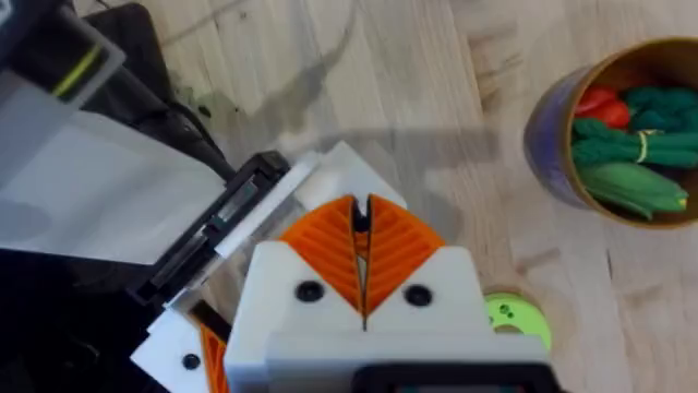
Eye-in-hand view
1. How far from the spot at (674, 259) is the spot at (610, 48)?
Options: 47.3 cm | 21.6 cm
21.6 cm
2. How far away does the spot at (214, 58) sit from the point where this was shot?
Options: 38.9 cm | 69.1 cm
38.9 cm
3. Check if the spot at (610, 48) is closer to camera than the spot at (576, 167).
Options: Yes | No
No
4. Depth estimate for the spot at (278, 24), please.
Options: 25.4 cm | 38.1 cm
38.1 cm
